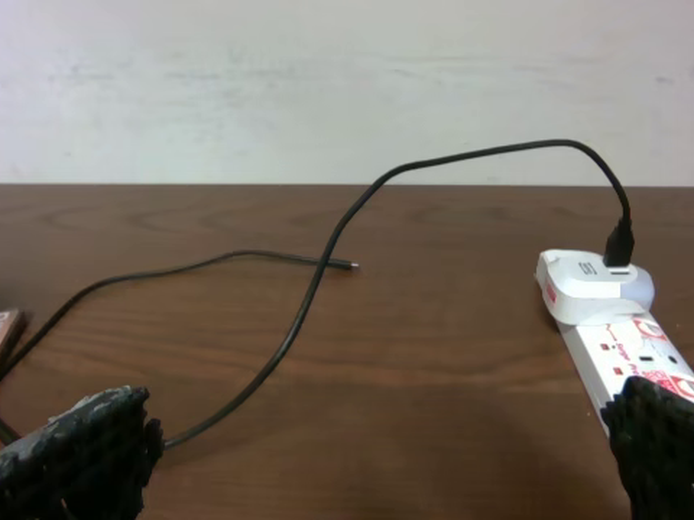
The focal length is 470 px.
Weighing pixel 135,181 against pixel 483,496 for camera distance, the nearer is pixel 483,496.
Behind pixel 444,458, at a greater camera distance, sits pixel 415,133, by 30.7 cm.
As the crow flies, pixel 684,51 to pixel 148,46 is 60.6 cm.
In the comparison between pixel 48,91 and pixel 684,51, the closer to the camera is pixel 684,51.
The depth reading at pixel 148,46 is 55.4 cm.
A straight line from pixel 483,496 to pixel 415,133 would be 43.2 cm long.
